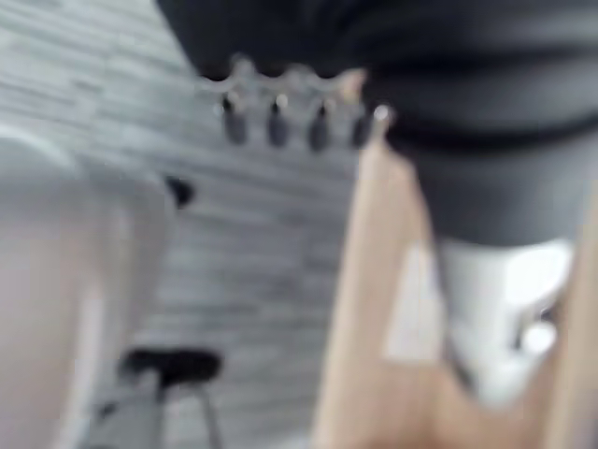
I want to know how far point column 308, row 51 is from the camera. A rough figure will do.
8 cm
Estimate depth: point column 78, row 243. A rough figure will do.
16 cm
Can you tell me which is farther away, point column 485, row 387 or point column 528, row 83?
Point column 485, row 387
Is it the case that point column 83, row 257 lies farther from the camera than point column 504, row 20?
Yes
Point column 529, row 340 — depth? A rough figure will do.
15 cm
